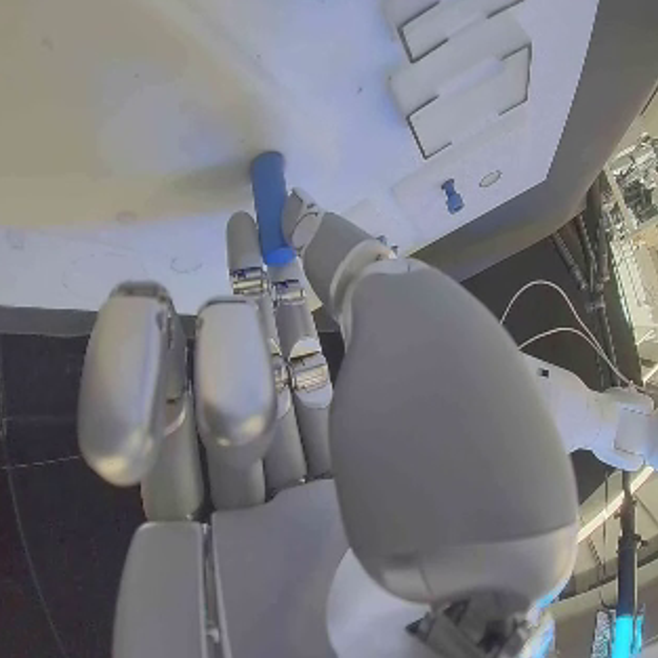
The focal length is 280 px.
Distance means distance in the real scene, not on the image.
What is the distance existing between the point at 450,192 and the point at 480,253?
329 mm

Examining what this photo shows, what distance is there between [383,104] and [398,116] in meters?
0.01

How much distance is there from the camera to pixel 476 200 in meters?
0.25

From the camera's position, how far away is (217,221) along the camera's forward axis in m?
0.17

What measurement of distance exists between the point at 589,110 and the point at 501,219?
0.19 metres

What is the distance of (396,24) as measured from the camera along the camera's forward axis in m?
0.09

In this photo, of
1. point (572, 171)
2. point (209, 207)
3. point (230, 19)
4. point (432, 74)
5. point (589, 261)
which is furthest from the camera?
point (589, 261)

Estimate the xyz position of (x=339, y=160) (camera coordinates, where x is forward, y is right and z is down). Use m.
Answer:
(0.156, 0.005, -0.079)

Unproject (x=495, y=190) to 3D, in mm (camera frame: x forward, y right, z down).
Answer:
(244, 168, -113)

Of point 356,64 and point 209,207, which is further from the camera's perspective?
point 209,207

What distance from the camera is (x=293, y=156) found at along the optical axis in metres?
0.14

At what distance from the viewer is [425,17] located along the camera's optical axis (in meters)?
0.08

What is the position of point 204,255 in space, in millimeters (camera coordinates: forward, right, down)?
(199, -93, -43)

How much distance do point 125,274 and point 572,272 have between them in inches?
34.04

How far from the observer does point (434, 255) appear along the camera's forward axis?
1.254ft

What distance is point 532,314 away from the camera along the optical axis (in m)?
0.61

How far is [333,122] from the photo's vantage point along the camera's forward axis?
129mm

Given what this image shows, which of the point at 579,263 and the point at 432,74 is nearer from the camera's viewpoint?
the point at 432,74

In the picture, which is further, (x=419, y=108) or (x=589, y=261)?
(x=589, y=261)

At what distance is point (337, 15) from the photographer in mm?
80

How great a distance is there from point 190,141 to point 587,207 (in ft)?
2.77

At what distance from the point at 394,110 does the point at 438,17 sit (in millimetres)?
55

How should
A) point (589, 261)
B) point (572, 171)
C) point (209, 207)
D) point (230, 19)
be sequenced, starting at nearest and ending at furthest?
1. point (230, 19)
2. point (209, 207)
3. point (572, 171)
4. point (589, 261)
